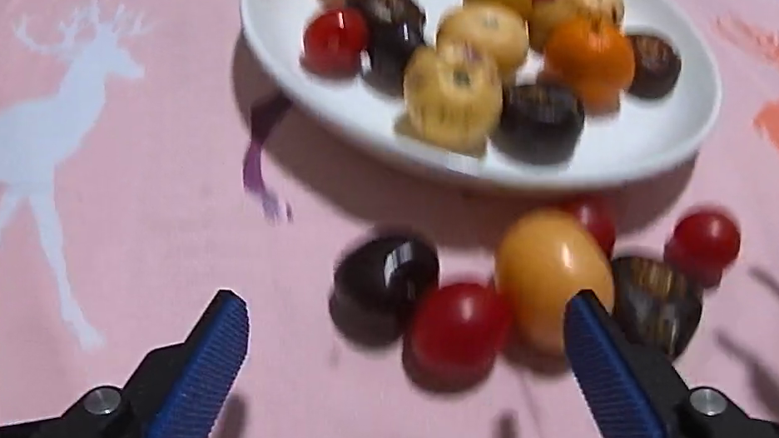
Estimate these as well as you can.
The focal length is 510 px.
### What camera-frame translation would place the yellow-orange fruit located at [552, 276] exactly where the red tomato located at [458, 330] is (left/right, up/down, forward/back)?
Left: 0.028 meters, then down: 0.014 meters, then back: 0.004 meters.

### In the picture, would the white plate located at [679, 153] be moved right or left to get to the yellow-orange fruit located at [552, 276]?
Left.

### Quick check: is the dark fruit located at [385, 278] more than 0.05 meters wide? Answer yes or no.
No.

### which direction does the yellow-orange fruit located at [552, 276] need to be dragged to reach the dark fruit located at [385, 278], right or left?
Left.

